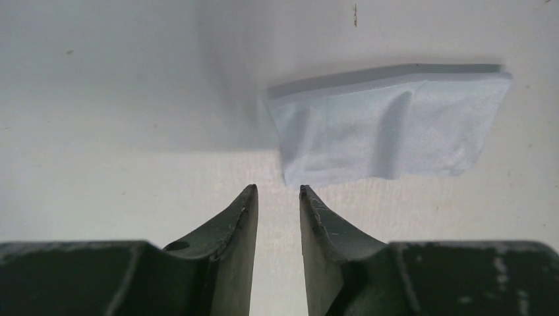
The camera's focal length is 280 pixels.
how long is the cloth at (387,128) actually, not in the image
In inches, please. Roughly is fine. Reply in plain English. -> The maximum extent of the cloth at (387,128) is roughly 5 in.
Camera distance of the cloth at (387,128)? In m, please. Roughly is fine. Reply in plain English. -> The cloth at (387,128) lies at roughly 0.17 m from the camera.
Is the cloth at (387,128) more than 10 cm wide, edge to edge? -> No
